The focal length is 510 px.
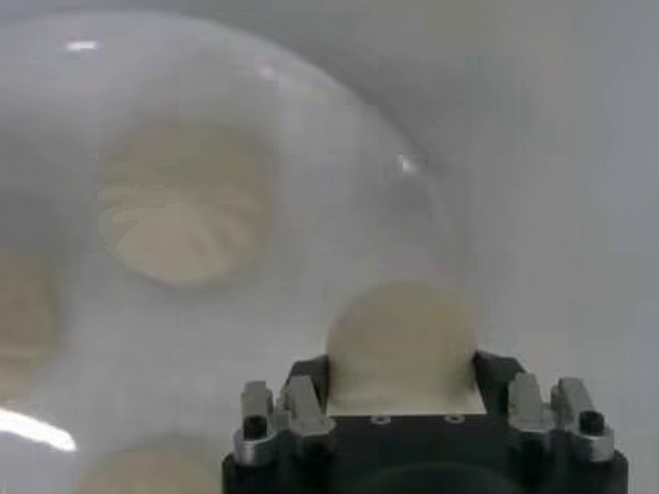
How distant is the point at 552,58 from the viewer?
33.4 centimetres

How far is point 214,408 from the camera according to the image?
0.904 ft

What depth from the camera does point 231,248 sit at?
276mm

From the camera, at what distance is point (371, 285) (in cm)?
29.0

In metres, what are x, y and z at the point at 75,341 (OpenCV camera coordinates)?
(-0.122, 0.046, 0.259)

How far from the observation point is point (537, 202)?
33.0cm

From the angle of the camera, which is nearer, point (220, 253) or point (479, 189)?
point (220, 253)

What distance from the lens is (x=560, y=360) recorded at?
0.335m

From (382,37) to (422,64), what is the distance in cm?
2.9

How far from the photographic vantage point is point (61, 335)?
257mm

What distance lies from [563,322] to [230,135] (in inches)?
9.72

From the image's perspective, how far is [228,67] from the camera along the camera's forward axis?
0.262m

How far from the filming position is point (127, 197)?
0.263 m

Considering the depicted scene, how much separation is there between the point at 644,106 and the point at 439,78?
0.549ft

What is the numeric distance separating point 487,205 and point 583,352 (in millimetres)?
128

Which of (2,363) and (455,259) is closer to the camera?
(2,363)

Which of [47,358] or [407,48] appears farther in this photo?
[407,48]

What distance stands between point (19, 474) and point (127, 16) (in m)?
0.221

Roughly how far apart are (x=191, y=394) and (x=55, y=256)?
94 mm

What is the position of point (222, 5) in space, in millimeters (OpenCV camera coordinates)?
(-57, -130, 281)

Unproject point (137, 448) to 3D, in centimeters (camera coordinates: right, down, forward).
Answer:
(-9.6, 10.2, 26.6)
